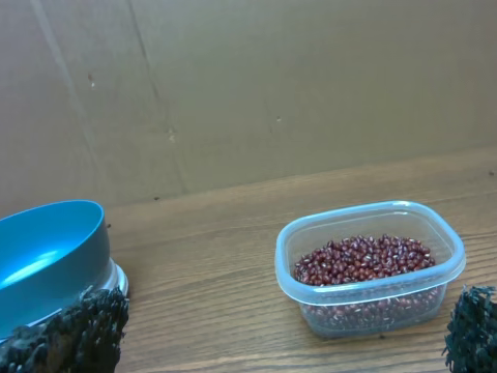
Q: In gripper-forward terms, how far away is the blue bowl at pixel (x=36, y=255) from the tips? (in centimeters) A rough figure will do.
A: 25cm
Q: Is the blue bowl at pixel (x=36, y=255) found on the right side of the jaws from the camera's view? Reply YES or NO.
A: NO
